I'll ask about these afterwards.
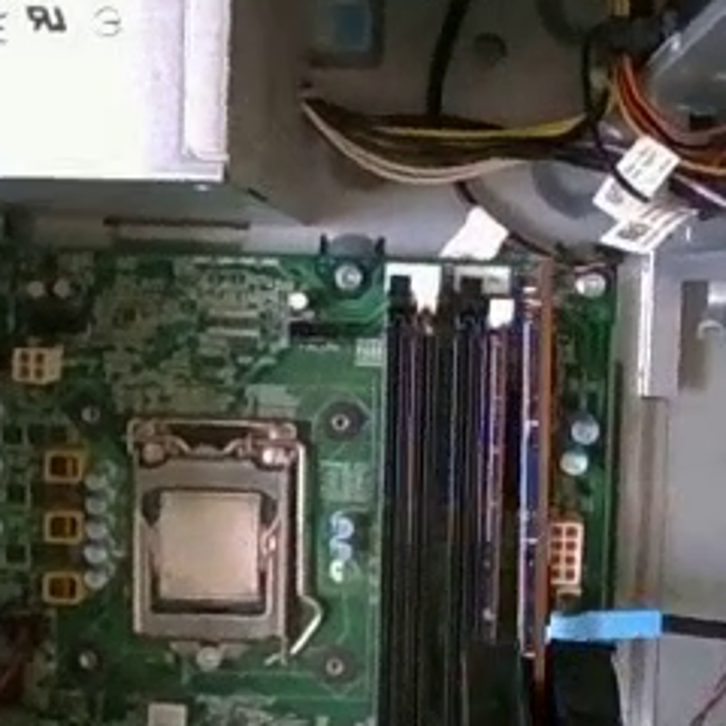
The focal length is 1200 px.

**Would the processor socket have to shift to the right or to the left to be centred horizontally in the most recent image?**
Right.

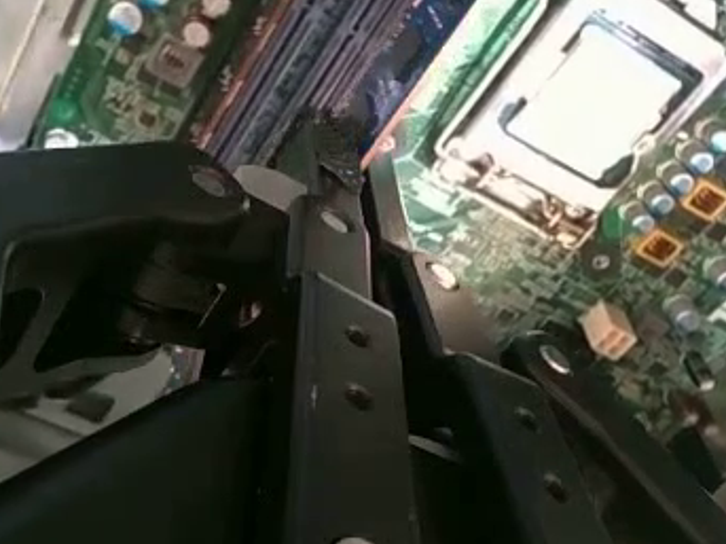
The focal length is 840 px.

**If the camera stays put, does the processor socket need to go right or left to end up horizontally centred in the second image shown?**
Left.

